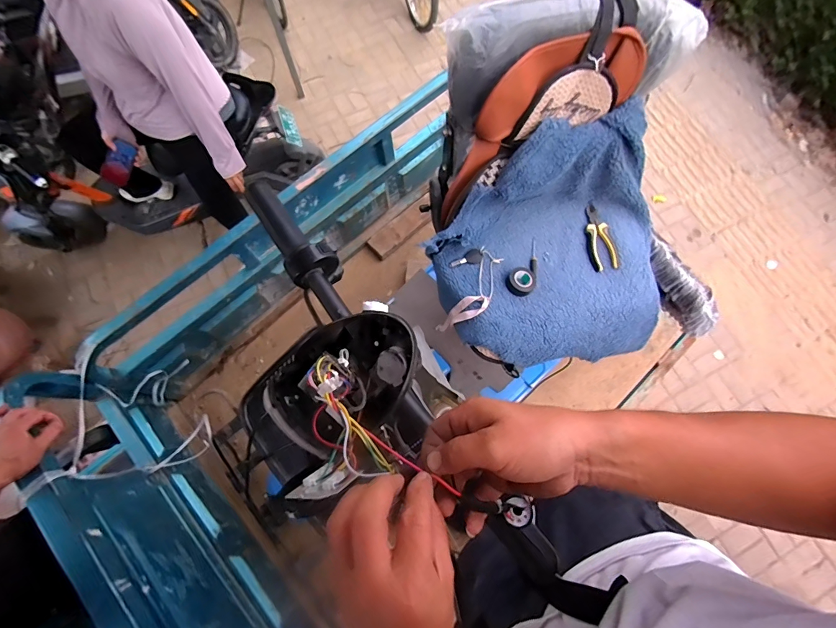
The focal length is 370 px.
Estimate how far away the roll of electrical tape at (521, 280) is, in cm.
78.8
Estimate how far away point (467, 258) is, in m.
0.80
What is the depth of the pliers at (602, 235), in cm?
83.6
